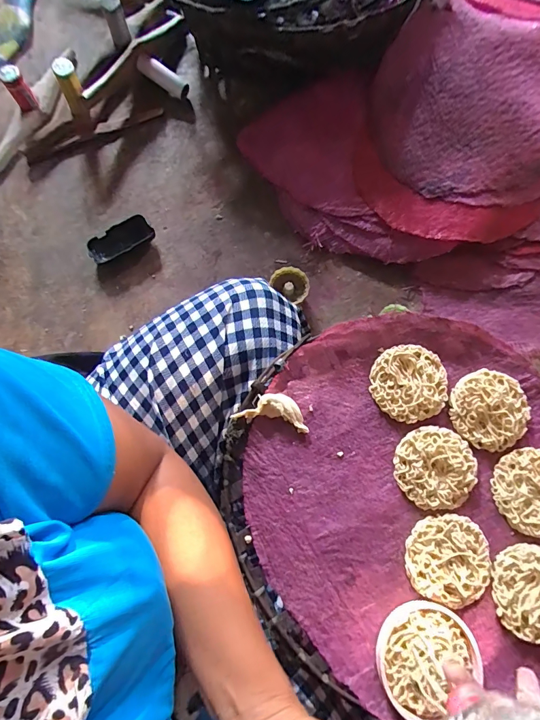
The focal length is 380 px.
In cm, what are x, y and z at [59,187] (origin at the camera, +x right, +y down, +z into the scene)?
(-36.3, -29.7, 65.1)

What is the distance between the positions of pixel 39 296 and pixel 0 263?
8.6cm

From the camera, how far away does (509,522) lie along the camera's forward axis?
0.36 metres

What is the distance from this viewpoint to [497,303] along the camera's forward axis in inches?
25.00

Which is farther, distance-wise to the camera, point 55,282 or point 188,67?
point 188,67

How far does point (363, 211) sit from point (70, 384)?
1.794 ft

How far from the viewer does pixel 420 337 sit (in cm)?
39.2

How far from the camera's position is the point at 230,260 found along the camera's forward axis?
0.66 metres

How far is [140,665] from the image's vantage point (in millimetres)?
240

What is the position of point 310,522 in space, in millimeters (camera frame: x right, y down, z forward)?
(38, 154, 360)

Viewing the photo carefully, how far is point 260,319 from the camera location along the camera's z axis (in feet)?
1.38

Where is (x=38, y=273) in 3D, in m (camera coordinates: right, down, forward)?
(-0.389, -0.146, 0.635)

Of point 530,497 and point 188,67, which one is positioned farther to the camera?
point 188,67

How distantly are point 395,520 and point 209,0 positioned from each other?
742mm

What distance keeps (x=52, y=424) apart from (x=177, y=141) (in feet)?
2.17

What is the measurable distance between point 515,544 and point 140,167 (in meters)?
0.78

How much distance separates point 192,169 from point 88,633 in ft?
2.31

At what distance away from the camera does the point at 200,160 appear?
69.6 centimetres

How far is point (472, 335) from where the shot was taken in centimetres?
39.1

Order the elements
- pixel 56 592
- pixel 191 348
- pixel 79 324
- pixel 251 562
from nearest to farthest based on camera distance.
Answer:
1. pixel 56 592
2. pixel 251 562
3. pixel 191 348
4. pixel 79 324

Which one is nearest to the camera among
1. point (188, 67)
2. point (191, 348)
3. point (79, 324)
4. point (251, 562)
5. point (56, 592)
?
point (56, 592)

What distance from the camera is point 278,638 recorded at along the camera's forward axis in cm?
33.4
